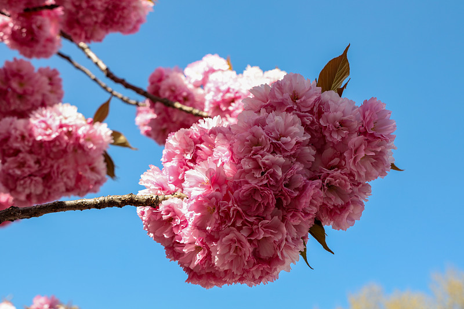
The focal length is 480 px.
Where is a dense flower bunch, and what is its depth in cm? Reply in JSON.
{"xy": [265, 180], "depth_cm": 37.2}
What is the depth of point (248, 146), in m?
0.384
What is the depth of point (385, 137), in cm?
39.4
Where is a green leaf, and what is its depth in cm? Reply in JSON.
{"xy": [334, 72], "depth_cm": 45.7}
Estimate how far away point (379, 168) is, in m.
0.400
